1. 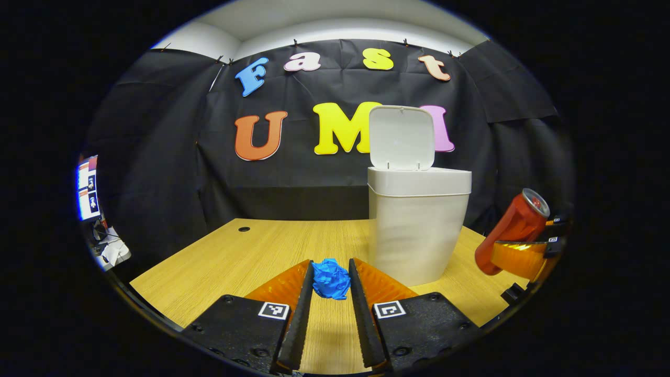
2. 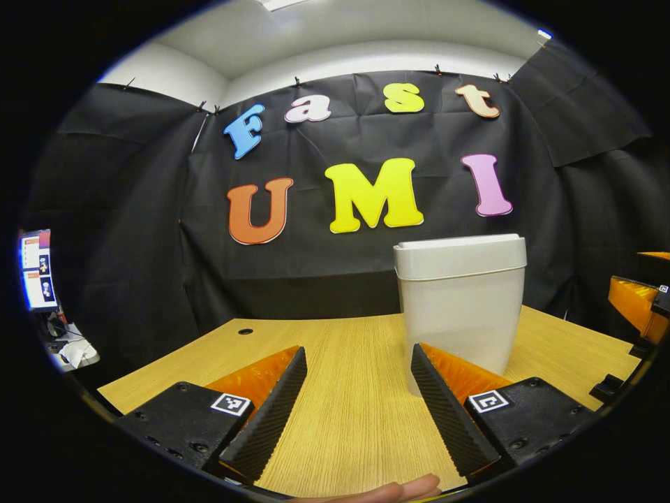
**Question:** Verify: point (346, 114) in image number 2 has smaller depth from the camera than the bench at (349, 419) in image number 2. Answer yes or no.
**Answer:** No.

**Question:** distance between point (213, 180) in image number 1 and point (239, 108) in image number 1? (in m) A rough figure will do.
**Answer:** Between point (213, 180) in image number 1 and point (239, 108) in image number 1, the distance is 0.45 m.

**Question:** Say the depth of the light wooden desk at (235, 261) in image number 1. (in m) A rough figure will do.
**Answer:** The estimated depth of the light wooden desk at (235, 261) in image number 1 from the camera is 0.43 m.

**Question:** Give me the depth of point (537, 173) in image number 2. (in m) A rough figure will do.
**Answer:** By my estimate, point (537, 173) in image number 2 is 0.60 m from the camera.

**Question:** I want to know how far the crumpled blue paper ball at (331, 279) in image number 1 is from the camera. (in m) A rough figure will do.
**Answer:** The z-distance from the camera to the crumpled blue paper ball at (331, 279) in image number 1 is 0.12 m.

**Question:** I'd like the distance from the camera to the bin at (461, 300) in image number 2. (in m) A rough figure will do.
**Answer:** In camera coordinates, the bin at (461, 300) in image number 2 has a depth of 0.23 m.

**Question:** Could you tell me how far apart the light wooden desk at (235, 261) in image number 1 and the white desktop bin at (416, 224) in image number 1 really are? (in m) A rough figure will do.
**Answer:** The vector from the light wooden desk at (235, 261) in image number 1 to the white desktop bin at (416, 224) in image number 1 has a length of 0.51 m.

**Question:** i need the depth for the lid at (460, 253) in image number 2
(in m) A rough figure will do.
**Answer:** The z-distance from the camera to the lid at (460, 253) in image number 2 is 0.22 m.

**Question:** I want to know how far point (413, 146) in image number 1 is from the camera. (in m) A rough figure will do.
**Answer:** Along the camera's viewing axis, point (413, 146) in image number 1 is 0.38 m out.

